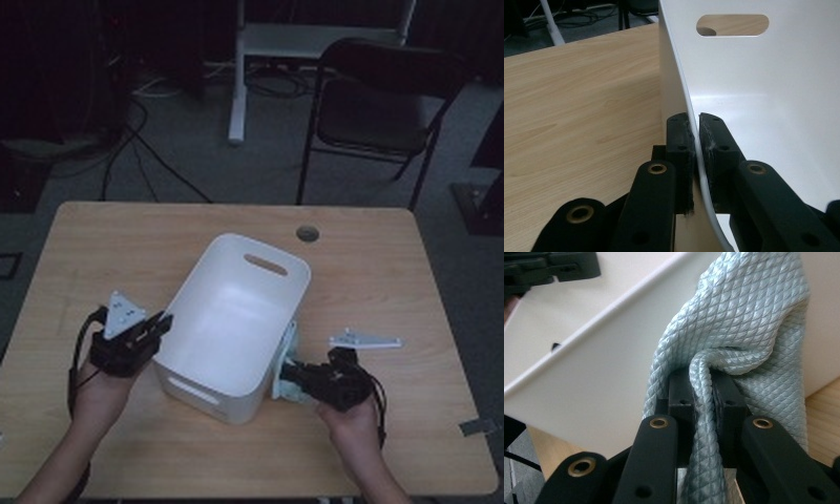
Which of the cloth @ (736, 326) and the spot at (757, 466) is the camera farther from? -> the cloth @ (736, 326)
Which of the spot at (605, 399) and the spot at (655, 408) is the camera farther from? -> the spot at (605, 399)
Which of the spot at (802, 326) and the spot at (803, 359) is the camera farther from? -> the spot at (803, 359)
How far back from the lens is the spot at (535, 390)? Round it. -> 10 centimetres
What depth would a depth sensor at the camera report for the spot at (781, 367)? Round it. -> 10 centimetres
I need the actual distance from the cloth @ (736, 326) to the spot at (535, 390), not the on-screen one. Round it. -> 9 centimetres
